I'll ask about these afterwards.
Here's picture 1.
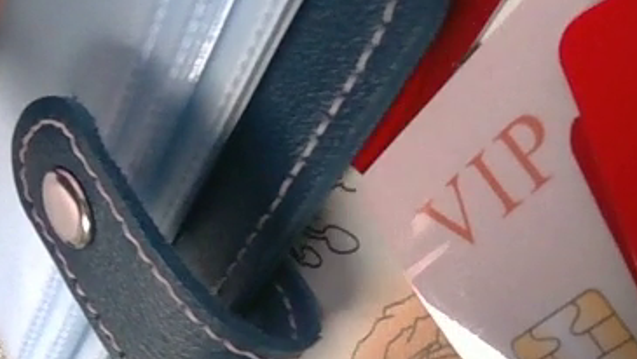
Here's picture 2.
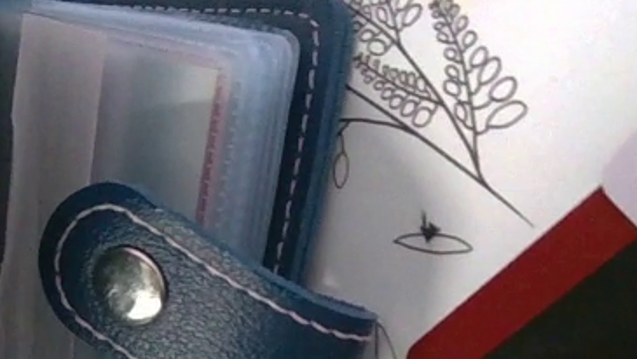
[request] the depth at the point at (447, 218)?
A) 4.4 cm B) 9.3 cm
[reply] B
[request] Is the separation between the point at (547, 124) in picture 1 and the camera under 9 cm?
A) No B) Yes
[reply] B
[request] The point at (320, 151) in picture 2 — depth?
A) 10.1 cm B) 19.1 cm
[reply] A
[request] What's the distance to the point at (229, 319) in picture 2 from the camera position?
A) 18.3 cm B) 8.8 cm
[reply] B
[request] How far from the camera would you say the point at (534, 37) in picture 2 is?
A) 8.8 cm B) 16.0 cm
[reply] A
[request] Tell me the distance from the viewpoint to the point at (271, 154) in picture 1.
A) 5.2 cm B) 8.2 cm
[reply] B
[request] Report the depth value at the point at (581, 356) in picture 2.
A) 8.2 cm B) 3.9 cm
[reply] A
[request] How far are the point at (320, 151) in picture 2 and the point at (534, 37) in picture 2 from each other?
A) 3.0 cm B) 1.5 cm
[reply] A
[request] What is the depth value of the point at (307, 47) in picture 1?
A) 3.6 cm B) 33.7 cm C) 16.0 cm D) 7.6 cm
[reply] D
